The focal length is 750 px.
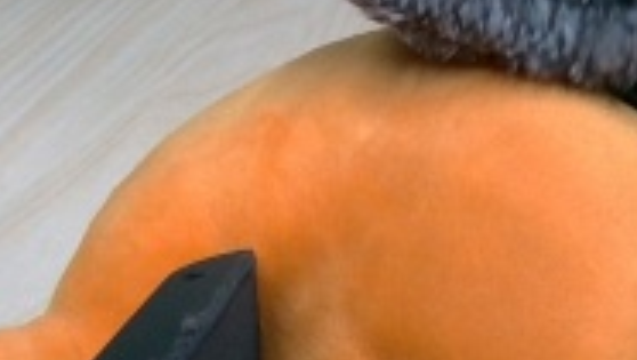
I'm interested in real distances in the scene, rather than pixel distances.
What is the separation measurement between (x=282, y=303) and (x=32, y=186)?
0.15 meters

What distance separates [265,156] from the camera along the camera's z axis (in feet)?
0.34

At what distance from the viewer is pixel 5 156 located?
0.24 meters

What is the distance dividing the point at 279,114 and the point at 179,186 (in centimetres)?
1.7

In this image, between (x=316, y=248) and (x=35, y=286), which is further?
(x=35, y=286)

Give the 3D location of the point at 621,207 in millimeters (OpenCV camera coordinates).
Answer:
(38, 3, 89)

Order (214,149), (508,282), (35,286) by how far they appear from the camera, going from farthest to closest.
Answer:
(35,286), (214,149), (508,282)

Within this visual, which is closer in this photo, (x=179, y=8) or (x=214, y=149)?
(x=214, y=149)

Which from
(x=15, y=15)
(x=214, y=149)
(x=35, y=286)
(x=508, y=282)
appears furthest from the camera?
(x=15, y=15)

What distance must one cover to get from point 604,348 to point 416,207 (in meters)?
0.03

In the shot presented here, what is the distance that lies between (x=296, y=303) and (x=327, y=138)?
0.86 inches

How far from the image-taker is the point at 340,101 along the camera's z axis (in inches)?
4.01

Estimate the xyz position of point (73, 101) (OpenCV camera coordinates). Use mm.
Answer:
(-77, -24, 256)

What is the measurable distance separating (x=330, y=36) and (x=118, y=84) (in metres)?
0.07

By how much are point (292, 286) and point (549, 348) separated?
0.03 m

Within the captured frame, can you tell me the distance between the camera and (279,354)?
0.10 metres

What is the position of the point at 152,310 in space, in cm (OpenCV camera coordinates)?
(-1.8, 1.4, 8.3)

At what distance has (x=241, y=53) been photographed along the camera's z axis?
271 mm

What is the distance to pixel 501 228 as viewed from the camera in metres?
0.09

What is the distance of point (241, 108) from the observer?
0.359 ft

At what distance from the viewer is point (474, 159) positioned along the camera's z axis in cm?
9.0

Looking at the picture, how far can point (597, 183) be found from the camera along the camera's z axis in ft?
0.29

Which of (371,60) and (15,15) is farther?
(15,15)
